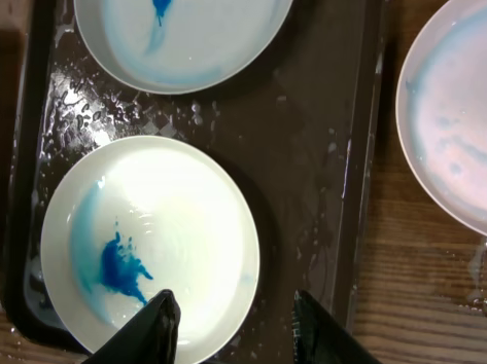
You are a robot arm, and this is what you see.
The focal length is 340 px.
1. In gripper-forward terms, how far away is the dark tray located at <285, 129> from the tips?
About 18.2 cm, forward only.
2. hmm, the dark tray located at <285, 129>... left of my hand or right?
I'd say right.
